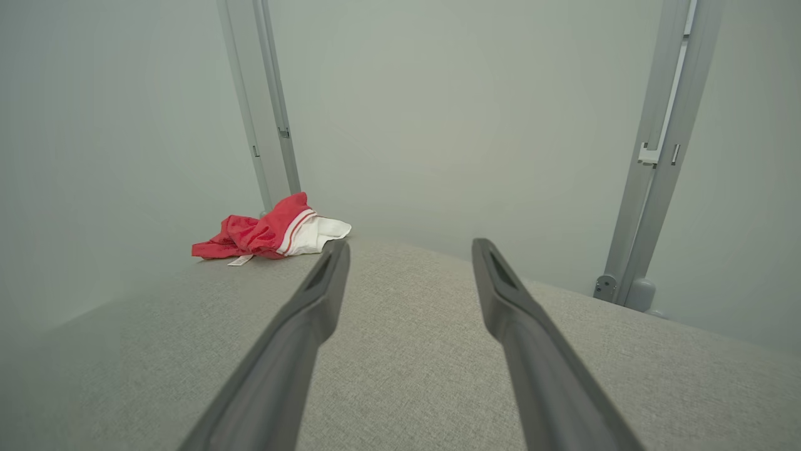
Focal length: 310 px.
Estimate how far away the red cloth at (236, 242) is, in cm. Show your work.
Actual size ≈ 17.0 cm
Edges: (197, 256), (302, 221)
Apparent size = √((302 - 197)² + (256 - 221)²) = 111 px
Distance from the camera = focal length × actual size / apparent size = 310 × 17.0 / 111 = 47.5 cm
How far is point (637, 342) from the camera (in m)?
0.28
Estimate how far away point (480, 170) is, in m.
0.65
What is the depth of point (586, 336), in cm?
28.1
